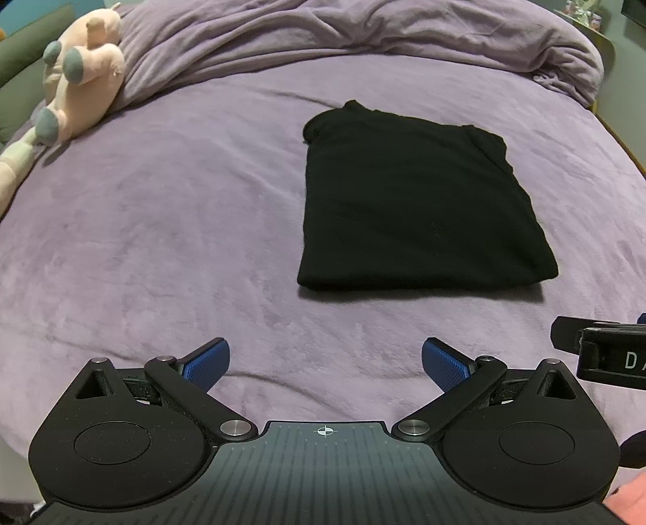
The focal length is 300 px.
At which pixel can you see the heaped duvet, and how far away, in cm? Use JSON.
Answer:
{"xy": [363, 44], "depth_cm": 56.1}

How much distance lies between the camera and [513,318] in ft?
0.731

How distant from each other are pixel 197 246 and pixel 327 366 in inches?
7.25

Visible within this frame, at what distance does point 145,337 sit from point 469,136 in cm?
40.6

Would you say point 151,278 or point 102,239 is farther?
point 102,239

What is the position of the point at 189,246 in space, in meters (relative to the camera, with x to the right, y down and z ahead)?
(-0.142, -0.023, 0.297)

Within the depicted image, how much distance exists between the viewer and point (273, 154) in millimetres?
370

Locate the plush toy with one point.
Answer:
(76, 80)

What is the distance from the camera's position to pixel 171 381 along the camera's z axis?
3.10 inches

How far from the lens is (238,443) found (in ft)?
0.185

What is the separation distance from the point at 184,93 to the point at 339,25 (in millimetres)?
382

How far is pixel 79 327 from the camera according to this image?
0.821 feet

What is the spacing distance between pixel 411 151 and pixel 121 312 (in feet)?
1.134

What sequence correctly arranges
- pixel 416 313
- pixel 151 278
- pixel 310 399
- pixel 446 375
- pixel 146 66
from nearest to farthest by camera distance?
pixel 446 375, pixel 310 399, pixel 416 313, pixel 151 278, pixel 146 66

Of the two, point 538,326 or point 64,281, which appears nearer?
point 538,326

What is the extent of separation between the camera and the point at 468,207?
0.242 meters

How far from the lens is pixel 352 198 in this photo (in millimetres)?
259

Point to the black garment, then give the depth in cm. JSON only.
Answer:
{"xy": [416, 202], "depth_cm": 25.1}

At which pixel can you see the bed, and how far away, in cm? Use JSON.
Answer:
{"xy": [161, 226], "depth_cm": 31.8}

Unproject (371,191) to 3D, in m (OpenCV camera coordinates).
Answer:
(0.042, -0.068, 0.261)

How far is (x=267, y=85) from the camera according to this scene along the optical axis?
50.4 centimetres
